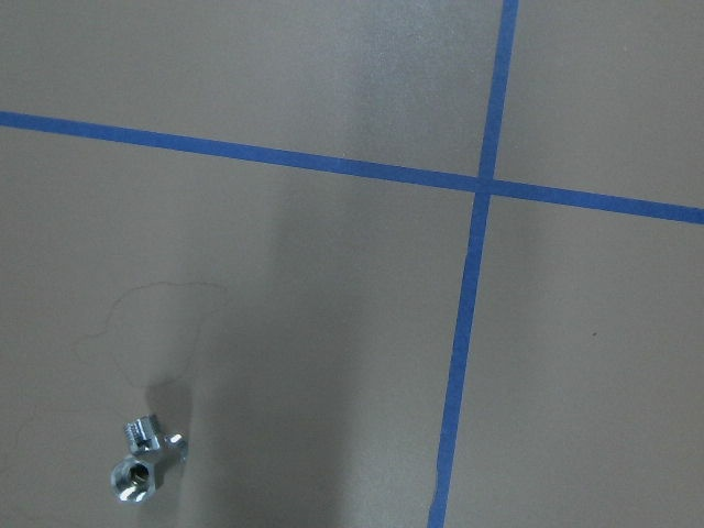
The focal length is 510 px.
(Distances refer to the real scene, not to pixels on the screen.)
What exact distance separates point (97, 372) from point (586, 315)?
12.52 inches

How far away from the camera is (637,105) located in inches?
12.95

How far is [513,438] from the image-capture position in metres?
0.320

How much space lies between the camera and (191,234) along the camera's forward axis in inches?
13.16

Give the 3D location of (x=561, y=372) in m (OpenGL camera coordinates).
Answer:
(0.132, -0.070, -0.321)

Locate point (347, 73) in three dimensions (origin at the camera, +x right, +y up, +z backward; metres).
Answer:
(-0.003, 0.126, -0.337)

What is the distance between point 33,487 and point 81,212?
0.597 ft

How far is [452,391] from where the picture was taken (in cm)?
32.2

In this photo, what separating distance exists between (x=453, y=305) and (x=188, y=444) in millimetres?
193

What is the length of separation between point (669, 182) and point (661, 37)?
0.314 feet

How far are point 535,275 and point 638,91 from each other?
0.138 metres

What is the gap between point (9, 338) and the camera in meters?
0.334

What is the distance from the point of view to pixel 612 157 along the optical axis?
32.7cm

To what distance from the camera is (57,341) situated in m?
0.333

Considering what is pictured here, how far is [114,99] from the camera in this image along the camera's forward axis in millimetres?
342

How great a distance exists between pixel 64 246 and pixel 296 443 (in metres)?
0.201

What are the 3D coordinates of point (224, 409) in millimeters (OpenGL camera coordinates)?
(-82, -95, -327)

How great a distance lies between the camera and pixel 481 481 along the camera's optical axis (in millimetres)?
319
